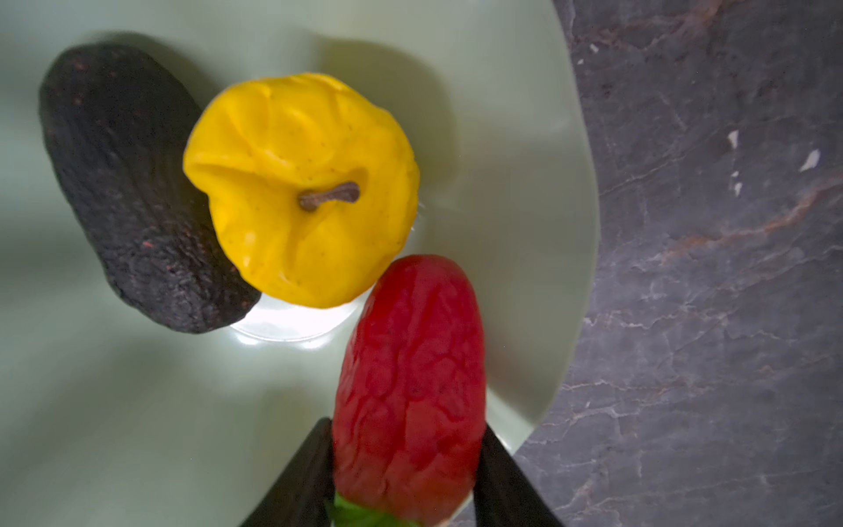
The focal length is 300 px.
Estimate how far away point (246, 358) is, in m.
0.147
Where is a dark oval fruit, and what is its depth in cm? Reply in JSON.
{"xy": [118, 110], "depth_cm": 8.6}
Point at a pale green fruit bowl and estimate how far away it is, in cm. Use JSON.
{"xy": [153, 423], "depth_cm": 12.8}
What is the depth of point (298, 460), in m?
0.074
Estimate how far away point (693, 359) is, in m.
0.180
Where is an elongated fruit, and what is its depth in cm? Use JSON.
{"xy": [411, 394], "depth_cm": 7.2}
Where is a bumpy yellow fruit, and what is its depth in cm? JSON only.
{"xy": [300, 161], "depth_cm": 7.4}
